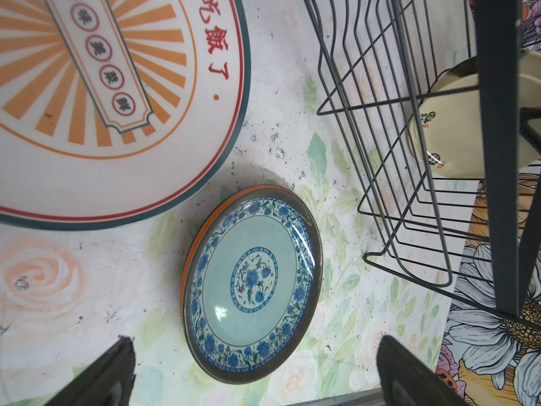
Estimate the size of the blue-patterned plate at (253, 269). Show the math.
Actual size ≈ 15.0 cm
Edge pixels: (250, 381), (253, 186)
Size in pixels = sqrt((253 - 250)^2 + (381 - 186)^2) = 195 px
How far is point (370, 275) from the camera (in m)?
0.37
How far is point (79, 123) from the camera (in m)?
0.12
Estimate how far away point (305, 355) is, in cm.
29.9
